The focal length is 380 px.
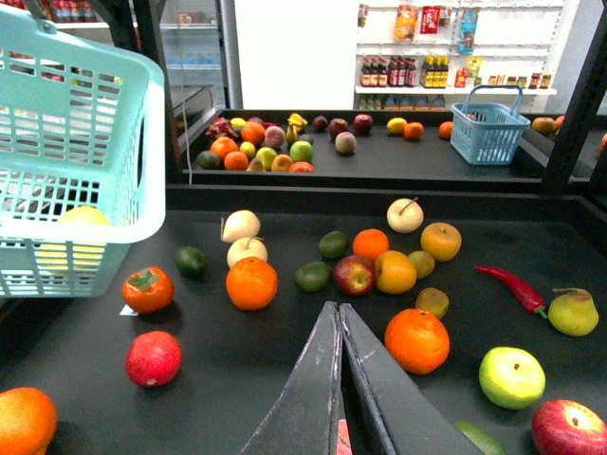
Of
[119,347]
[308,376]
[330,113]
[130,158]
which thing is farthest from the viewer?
[330,113]

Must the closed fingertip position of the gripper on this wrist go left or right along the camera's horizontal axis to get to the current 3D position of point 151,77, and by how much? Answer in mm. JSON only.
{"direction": "left", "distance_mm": 189}

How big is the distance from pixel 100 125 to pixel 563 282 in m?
0.887

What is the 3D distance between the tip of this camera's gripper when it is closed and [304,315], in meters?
0.618

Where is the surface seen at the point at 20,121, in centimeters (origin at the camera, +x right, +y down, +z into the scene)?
(-35.9, -14.0, 47.4)

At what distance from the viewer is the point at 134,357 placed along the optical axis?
54.7 cm

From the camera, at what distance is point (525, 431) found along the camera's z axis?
19.86 inches

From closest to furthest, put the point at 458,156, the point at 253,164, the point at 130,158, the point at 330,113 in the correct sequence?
the point at 130,158 < the point at 253,164 < the point at 458,156 < the point at 330,113

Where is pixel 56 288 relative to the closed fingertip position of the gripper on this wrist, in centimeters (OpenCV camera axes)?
(-27.6, 3.9, 30.6)

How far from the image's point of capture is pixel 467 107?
1474mm

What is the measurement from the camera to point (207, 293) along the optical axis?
75.7 centimetres

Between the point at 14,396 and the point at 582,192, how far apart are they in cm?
131.2

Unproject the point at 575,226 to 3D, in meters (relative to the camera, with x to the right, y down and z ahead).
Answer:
(0.681, -0.015, 0.938)

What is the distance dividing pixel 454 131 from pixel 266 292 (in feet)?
3.726

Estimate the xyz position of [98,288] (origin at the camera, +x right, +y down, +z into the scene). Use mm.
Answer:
(-231, 64, 422)

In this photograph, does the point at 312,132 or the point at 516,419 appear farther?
the point at 312,132

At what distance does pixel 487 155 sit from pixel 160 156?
4.099 feet

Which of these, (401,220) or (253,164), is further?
(253,164)

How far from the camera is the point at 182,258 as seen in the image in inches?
30.88

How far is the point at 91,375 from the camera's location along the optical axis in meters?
0.591

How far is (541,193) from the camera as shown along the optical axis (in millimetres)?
1043

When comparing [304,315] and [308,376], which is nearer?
[308,376]

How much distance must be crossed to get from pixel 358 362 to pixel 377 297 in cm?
68.6

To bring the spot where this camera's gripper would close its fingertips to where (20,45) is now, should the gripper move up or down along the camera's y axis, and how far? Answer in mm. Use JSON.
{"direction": "up", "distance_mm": 223}

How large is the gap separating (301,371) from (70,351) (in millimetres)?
707

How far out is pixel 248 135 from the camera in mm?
1475

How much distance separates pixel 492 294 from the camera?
0.742 meters
